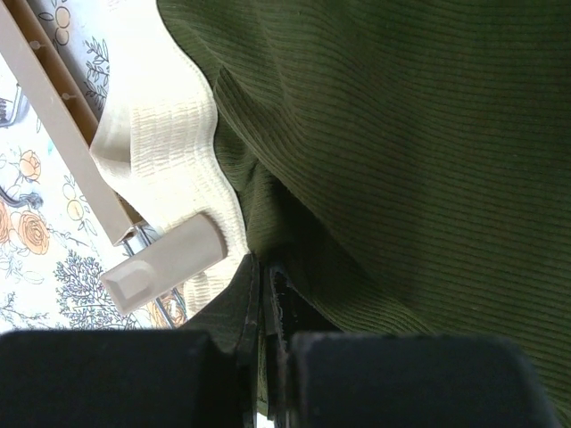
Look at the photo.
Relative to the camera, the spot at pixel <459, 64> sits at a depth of 110 millimetres.
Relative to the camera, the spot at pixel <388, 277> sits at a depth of 123 millimetres.
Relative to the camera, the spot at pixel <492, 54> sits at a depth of 107 millimetres.
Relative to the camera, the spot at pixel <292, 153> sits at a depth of 117 millimetres.
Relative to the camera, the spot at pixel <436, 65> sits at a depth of 112 millimetres.
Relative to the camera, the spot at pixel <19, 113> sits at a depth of 196 millimetres.
